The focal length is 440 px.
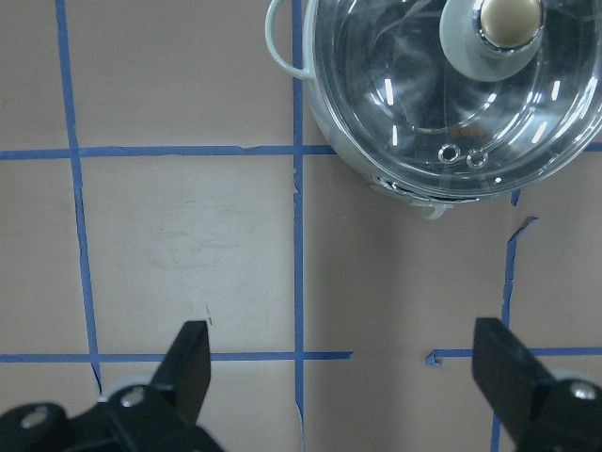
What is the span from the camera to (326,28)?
1.074 feet

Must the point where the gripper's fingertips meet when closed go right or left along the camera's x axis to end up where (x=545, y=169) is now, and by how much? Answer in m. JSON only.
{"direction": "right", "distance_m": 0.169}

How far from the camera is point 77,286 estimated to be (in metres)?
0.490

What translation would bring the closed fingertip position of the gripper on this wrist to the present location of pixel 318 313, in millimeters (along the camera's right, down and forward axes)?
(0, 62, 339)

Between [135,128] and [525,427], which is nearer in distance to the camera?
[525,427]

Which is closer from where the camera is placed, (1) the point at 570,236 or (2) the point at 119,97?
(2) the point at 119,97

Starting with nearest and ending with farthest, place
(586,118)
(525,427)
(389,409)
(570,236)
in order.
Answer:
(525,427) → (586,118) → (570,236) → (389,409)

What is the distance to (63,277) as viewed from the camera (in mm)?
488

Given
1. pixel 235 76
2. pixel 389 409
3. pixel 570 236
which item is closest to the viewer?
pixel 235 76

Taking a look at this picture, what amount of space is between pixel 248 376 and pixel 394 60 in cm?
37.4

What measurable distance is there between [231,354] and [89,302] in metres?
0.170

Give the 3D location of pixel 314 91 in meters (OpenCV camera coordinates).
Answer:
(0.005, -0.106, 0.350)

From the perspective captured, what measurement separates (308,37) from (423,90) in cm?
13.2

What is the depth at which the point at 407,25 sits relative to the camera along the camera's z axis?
39.9 cm

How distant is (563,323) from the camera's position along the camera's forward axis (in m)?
0.504

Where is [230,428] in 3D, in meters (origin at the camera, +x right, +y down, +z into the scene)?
(-0.092, 0.243, 0.522)

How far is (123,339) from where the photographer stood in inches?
19.76

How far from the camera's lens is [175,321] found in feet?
1.636

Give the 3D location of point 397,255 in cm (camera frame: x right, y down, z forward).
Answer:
(9.8, 3.4, 48.8)

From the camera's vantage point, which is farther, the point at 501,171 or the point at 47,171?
the point at 47,171

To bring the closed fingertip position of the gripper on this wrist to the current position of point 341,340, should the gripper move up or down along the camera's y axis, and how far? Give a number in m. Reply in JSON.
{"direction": "down", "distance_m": 0.094}

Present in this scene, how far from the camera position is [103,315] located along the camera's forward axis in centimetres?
49.7

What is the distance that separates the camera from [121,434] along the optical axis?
87 mm

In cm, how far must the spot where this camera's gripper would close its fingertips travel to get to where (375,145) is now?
21.2

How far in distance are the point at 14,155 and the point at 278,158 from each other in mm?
279

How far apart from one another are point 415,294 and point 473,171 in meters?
0.193

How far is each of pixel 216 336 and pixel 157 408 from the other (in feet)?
1.384
